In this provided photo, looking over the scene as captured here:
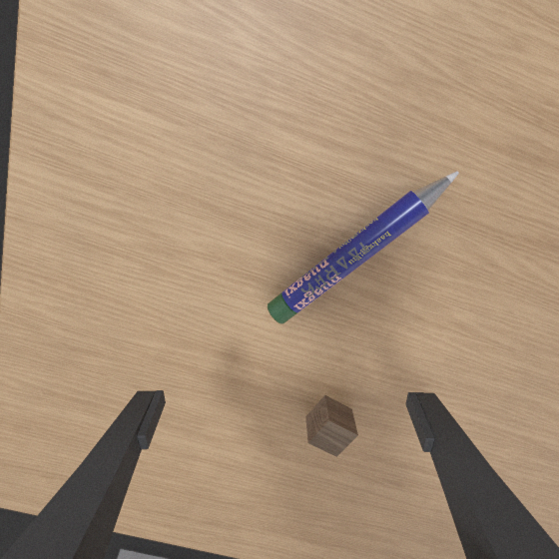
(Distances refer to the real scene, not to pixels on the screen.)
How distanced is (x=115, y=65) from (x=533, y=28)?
21.6 cm

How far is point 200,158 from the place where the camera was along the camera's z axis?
0.22 m

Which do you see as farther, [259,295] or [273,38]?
[259,295]

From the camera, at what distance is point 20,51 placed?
0.646 feet

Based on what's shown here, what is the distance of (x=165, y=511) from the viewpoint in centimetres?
35.3

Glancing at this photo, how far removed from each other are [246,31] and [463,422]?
0.31m

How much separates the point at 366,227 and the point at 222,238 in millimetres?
90

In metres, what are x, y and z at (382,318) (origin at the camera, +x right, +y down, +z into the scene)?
(0.072, 0.028, 0.265)

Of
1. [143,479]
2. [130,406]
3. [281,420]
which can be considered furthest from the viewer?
[143,479]

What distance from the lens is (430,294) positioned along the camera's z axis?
25.7cm

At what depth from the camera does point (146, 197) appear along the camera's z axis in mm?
229

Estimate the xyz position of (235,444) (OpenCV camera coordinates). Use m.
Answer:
(-0.037, 0.138, 0.316)

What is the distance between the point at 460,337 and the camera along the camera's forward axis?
27.2cm

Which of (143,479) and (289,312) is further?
(143,479)

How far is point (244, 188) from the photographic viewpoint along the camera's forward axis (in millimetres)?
227

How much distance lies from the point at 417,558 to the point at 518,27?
45.3 centimetres

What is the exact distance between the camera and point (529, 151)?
0.716 ft

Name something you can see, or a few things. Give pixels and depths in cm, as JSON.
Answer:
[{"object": "cube", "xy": [330, 426], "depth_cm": 27.3}, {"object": "marker", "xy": [357, 250], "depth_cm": 22.6}]
